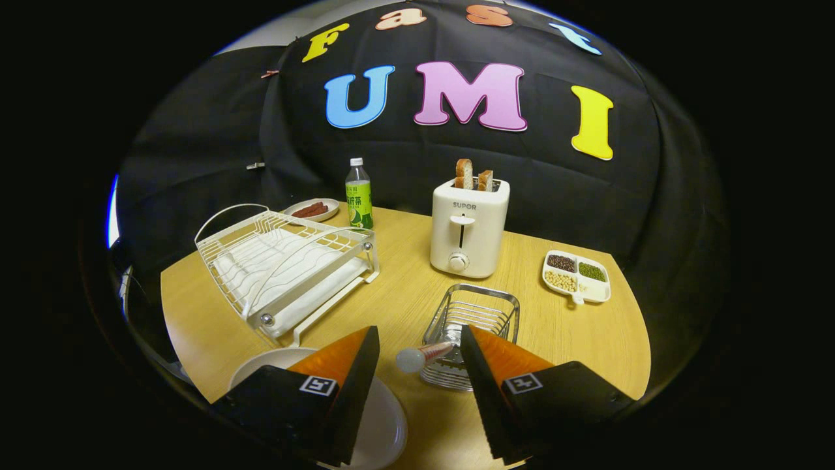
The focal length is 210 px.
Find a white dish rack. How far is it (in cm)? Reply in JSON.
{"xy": [288, 262], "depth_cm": 38.6}
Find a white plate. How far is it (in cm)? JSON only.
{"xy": [331, 203], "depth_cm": 70.7}
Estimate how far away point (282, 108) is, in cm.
67.1
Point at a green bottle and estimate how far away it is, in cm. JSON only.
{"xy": [357, 181], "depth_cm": 44.8}
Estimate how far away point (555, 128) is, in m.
0.45
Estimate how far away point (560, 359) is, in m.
0.20
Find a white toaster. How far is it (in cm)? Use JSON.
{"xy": [468, 209], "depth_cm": 30.4}
